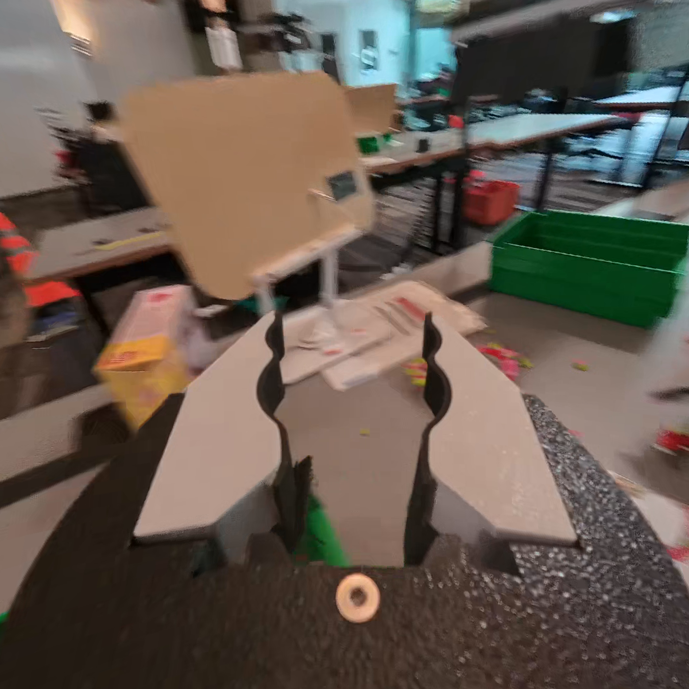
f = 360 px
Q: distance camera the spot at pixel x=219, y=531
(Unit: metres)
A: About 0.062 m
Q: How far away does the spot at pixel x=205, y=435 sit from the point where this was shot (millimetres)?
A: About 80 mm
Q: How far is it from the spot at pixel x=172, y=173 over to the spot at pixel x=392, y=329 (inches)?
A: About 15.3 in
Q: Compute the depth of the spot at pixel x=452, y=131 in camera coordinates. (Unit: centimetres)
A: About 252.6 cm
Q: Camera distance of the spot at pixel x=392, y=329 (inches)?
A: About 24.6 in
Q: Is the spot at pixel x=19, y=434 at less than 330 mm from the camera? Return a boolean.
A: False
